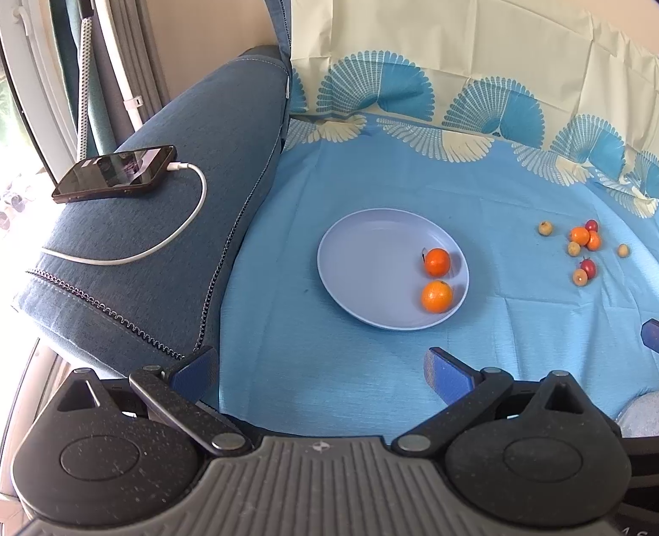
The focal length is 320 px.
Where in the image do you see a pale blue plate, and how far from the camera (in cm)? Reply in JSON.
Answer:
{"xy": [366, 266], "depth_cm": 41.2}

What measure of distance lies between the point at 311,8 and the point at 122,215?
583mm

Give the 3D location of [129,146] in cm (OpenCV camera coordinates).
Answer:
(-26.2, -16.1, 33.2)

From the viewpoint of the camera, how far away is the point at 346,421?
0.295 meters

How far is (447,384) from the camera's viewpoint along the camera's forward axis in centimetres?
11.1

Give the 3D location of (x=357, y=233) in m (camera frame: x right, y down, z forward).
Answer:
(0.039, -0.049, 0.441)

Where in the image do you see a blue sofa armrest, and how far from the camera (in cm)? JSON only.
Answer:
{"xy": [163, 227], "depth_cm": 27.2}

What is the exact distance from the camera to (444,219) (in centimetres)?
48.5

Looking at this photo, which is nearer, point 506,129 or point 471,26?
point 471,26

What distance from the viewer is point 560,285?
39.9cm

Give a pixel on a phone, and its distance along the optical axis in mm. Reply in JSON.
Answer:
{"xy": [116, 173], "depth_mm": 275}

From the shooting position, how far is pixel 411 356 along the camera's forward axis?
0.339m

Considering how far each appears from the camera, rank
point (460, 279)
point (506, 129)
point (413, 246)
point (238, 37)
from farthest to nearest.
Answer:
point (238, 37), point (506, 129), point (413, 246), point (460, 279)

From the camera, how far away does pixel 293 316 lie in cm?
36.7

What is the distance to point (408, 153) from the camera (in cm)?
59.3

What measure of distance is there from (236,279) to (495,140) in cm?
61.8

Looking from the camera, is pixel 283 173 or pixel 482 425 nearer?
pixel 482 425

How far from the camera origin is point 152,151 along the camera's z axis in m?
0.299

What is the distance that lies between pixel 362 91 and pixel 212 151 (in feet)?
1.307

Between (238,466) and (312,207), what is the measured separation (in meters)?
0.452
